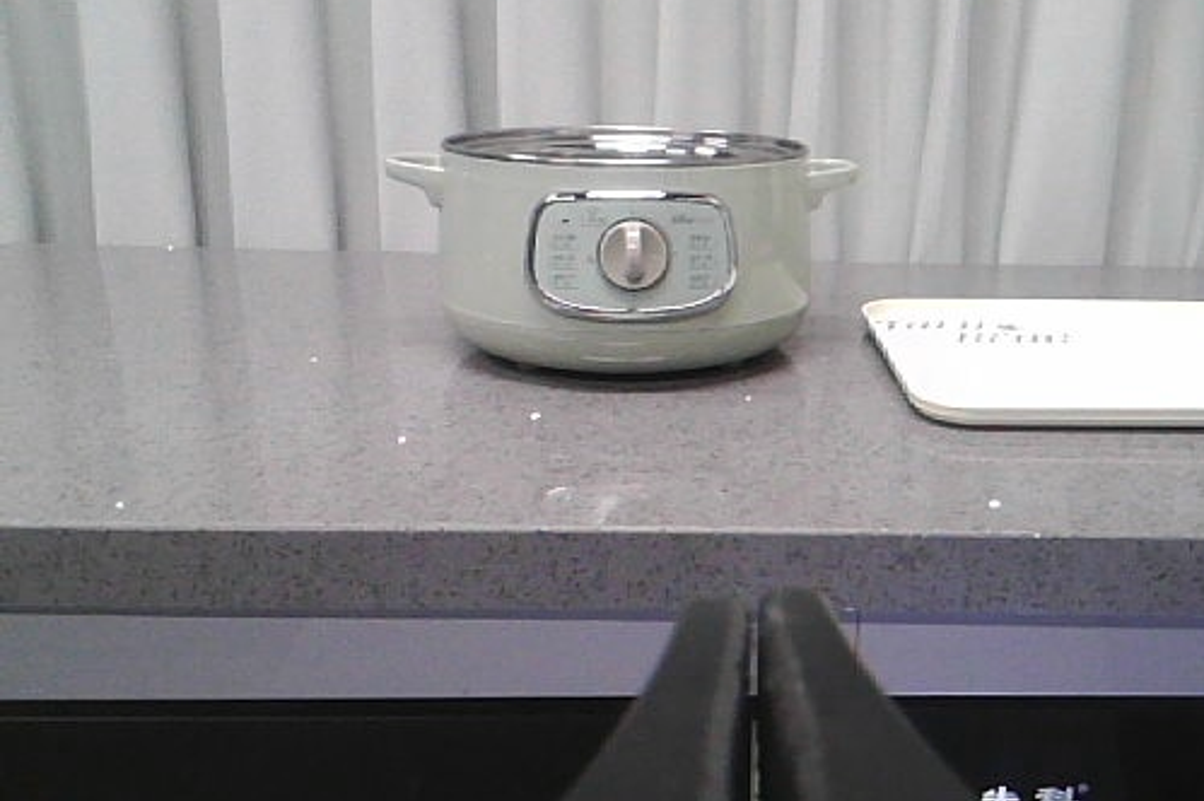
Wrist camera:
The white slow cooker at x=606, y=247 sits 671 millimetres from the camera.
